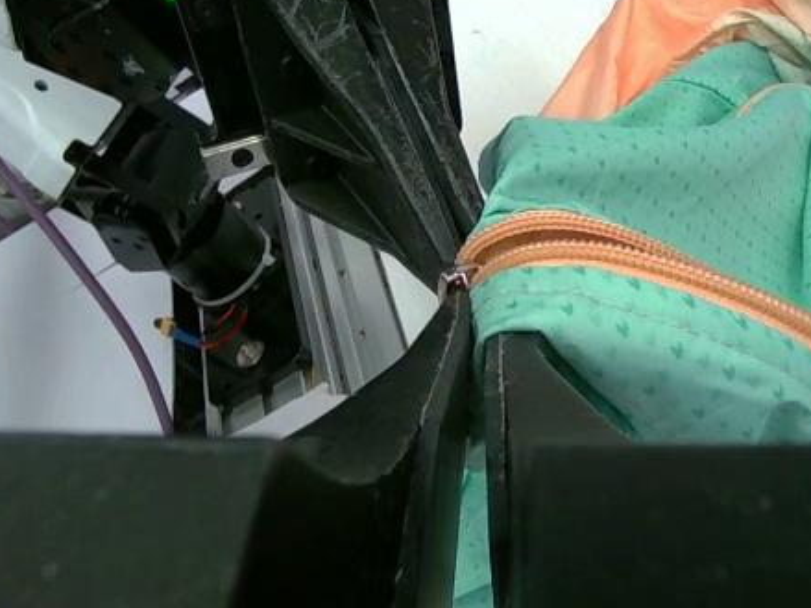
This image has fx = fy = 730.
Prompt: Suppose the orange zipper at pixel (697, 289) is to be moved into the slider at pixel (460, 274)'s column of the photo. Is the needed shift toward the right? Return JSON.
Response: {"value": "no"}

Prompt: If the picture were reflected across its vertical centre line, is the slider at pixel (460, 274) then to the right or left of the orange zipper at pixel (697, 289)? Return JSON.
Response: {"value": "right"}

